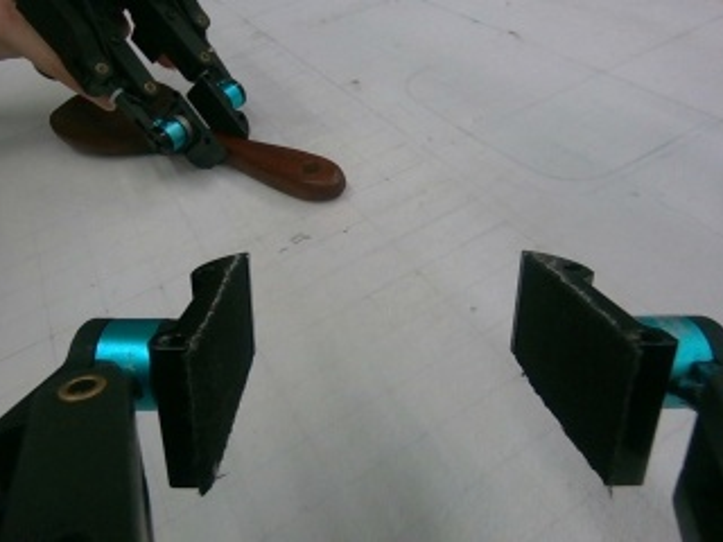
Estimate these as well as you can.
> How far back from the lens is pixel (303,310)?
19.4 cm
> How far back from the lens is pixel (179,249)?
22.5 cm
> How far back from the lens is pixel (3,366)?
18.8 cm
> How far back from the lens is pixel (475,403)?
16.2 cm
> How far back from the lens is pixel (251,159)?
25.3 cm
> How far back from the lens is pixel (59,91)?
35.8 cm
